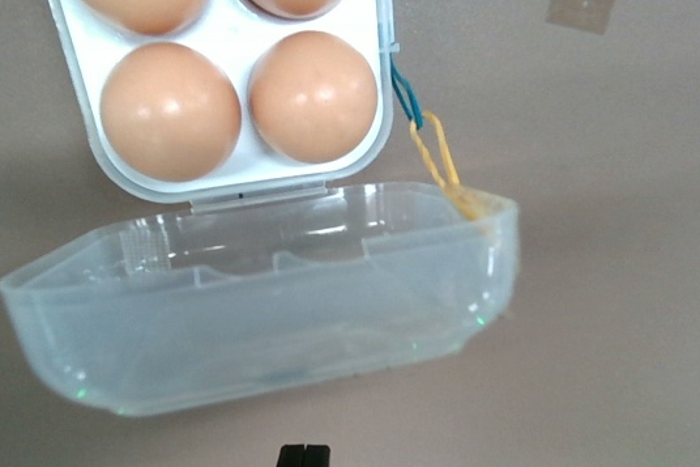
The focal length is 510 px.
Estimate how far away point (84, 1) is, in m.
0.141
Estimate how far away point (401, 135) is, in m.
0.217
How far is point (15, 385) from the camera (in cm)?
22.2
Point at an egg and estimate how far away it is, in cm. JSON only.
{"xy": [169, 103], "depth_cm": 14.7}
